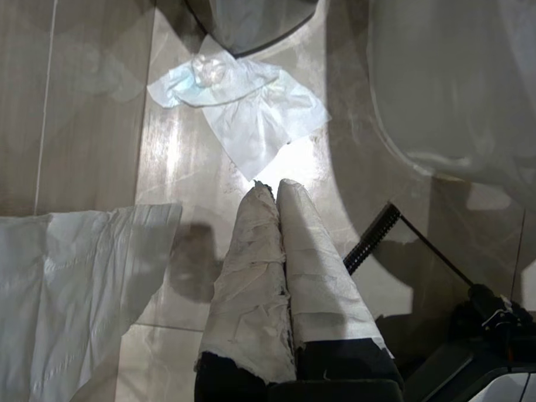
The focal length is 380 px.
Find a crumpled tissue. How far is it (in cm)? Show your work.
Pixel: (244, 111)
Opposite edges: (190, 60), (288, 143)
Size in the image = √((288 − 190)² + (143 − 60)²) = 128 px
True size ≈ 19.9 cm
Distance from the camera = focal length × true size / size in the image = 380 × 19.9 / 128 = 59.1 cm
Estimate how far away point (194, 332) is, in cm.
62.5
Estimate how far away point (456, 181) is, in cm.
61.2
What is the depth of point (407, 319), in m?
0.631
